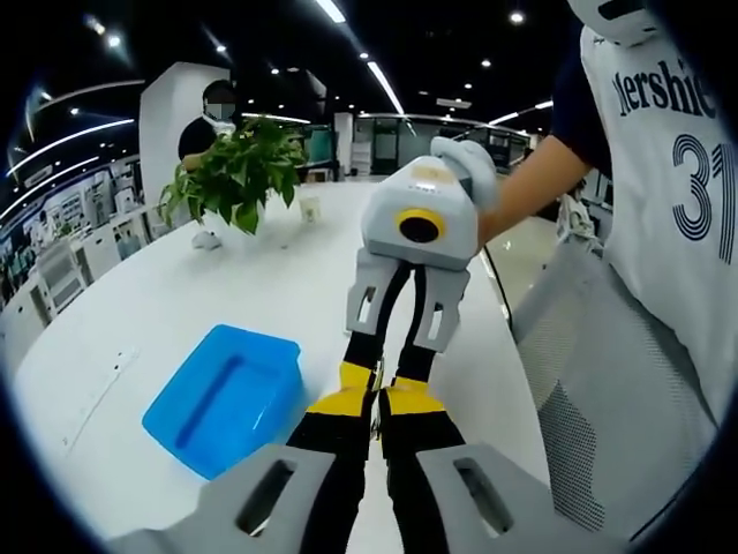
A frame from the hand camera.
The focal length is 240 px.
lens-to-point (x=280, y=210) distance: 93 centimetres
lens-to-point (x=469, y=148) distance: 13 centimetres
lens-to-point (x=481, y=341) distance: 31 centimetres
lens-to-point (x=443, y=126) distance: 511 centimetres
